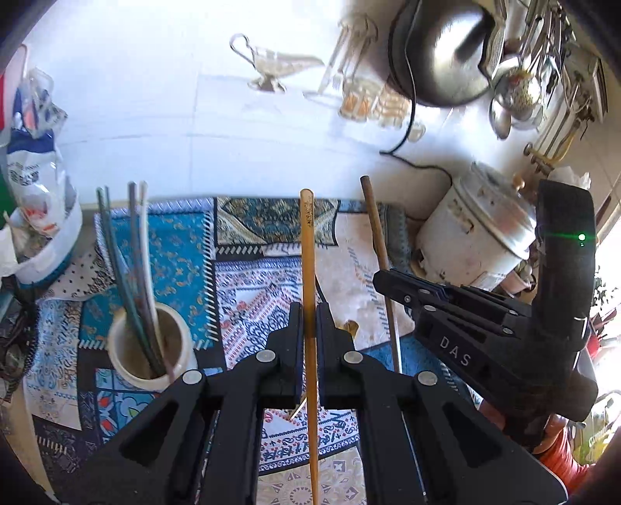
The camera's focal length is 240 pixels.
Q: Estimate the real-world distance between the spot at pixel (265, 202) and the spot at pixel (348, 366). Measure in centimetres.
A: 37.0 centimetres.
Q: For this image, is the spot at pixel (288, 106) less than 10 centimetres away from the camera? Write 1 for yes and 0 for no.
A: 0
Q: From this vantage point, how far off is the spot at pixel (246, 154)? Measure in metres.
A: 0.346 metres.
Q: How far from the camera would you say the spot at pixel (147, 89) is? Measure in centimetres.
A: 21.0 centimetres.
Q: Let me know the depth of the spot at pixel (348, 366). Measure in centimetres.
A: 7.5 centimetres.
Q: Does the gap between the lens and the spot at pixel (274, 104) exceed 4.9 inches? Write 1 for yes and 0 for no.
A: 1
